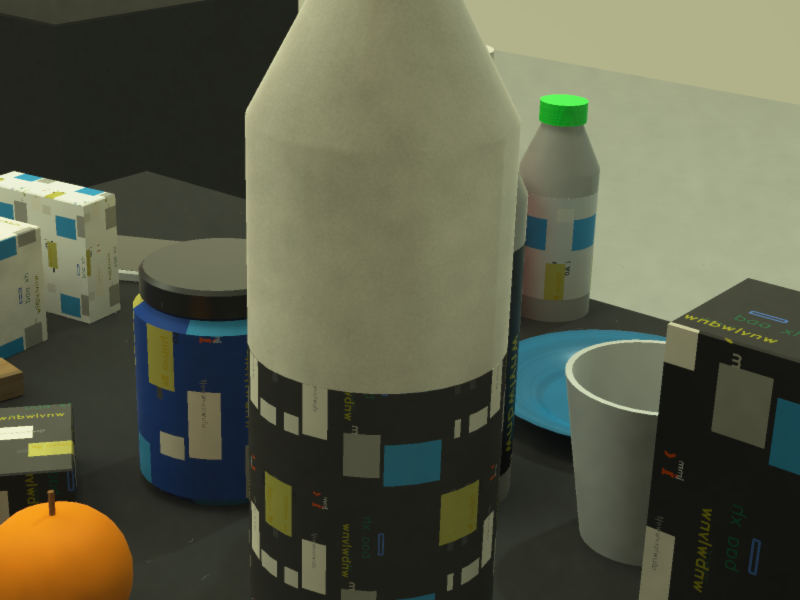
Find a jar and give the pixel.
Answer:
[194, 370]

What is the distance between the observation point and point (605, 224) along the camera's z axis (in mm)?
3956

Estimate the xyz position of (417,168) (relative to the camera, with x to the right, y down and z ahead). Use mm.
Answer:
(5, -39, 417)

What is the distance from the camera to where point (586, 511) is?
65.0cm

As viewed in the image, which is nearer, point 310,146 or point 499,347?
point 310,146

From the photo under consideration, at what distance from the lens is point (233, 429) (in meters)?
0.663

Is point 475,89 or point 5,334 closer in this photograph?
point 475,89

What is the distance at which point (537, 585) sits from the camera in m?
0.627

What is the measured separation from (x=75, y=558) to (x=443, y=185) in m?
0.230

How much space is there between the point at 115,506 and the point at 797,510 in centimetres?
33.4

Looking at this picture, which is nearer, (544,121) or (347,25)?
(347,25)

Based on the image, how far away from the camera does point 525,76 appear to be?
18.628 feet

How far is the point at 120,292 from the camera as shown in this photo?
3.080 feet

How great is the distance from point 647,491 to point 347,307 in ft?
0.789

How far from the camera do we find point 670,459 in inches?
20.31

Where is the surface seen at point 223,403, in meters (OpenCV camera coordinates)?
(-0.081, 0.048, 0.658)

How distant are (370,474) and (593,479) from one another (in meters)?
0.208

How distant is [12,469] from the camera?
645 millimetres
